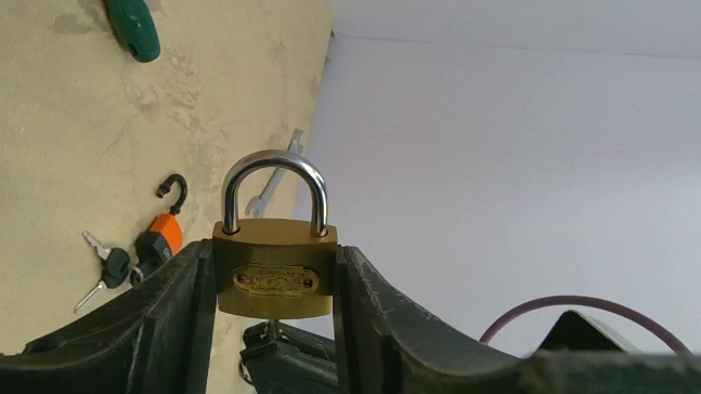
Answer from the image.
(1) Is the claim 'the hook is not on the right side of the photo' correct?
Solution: Yes
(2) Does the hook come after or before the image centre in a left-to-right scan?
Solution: Before
